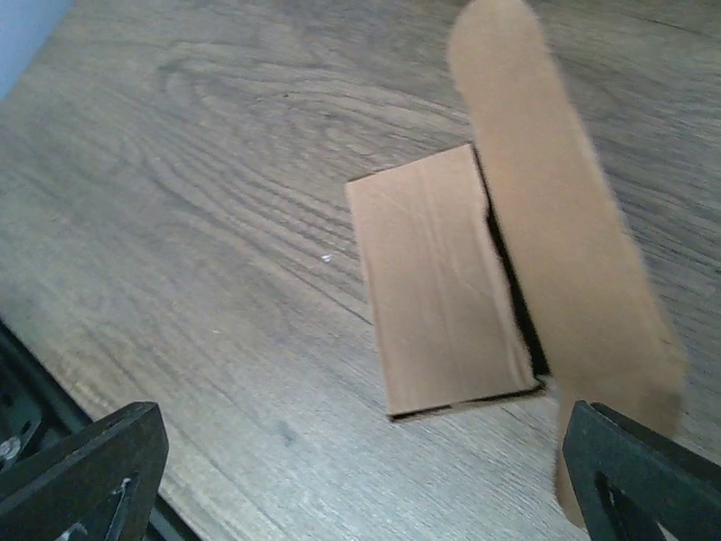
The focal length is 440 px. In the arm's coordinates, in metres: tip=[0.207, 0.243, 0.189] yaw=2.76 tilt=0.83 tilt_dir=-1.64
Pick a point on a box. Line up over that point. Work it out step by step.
Box: at (577, 220)
Going straight down, the gripper lands at: (461, 426)
Gap right in the image: about 0.055 m
Gap up in the image: about 0.057 m
Image right, in the arm's axes = (cos(yaw), sin(yaw)) = (cos(2.76), sin(2.76)) = (-0.928, 0.372)
Image up, in the arm's axes = (-sin(yaw), cos(yaw)) = (-0.372, -0.928)
Move = gap right * image right + gap up * image up = 0.055 * (-0.928, 0.372) + 0.057 * (-0.372, -0.928) = (-0.072, -0.032) m
Target = tip + move = (0.207, 0.243) + (-0.072, -0.032) = (0.135, 0.211) m
Distance to move = sqrt((-0.072)^2 + (-0.032)^2) = 0.079 m
Already lined up (within 0.02 m)? 0.079 >= 0.02, so no
